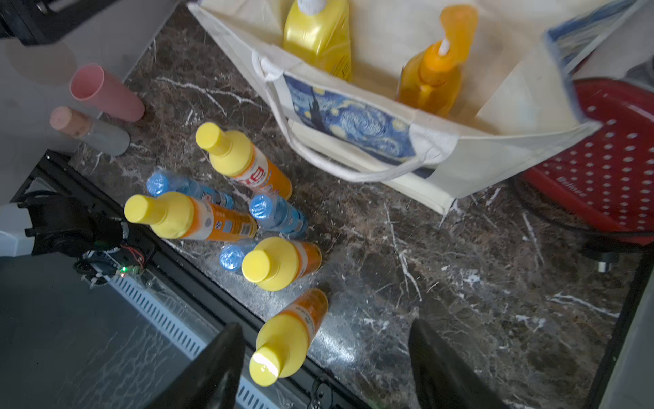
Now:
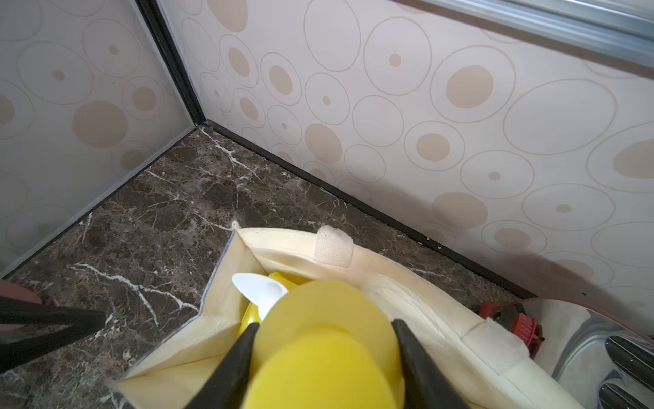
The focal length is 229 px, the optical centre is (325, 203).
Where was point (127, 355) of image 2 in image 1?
hidden
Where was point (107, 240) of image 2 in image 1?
[173, 59]
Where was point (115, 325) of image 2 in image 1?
[197, 117]
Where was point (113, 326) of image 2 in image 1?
[195, 117]
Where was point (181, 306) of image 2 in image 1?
[240, 101]
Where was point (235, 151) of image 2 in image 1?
out of view
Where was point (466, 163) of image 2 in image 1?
out of view
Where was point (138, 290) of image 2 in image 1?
[206, 92]
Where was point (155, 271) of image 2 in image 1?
[215, 77]
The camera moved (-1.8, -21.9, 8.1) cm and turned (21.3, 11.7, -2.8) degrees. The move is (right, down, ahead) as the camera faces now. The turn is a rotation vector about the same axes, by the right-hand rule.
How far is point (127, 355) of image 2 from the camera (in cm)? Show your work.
In image 1: hidden, so can't triangulate
Depth by eye ≈ 39.6 cm
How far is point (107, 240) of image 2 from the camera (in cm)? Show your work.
In image 1: (173, 59)
Lens distortion: small, but non-square pixels can throw off triangulation
Depth by eye ≈ 49.4 cm
